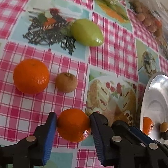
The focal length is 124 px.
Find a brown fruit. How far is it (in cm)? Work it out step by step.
Location: (66, 82)
Edge pixels: (55, 82), (77, 82)
Span in pixels = 77 - 55 = 22 px
Real span ≈ 2.7 cm
Distance from the camera = focal length * real span / span in pixels = 124 * 2.7 / 22 = 15.2 cm
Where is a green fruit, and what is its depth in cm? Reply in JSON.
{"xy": [87, 32], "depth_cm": 16.4}
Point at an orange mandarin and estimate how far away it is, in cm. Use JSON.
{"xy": [73, 127], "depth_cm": 11.3}
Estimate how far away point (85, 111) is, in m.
0.170
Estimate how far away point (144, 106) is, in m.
0.177
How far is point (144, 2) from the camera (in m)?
0.330
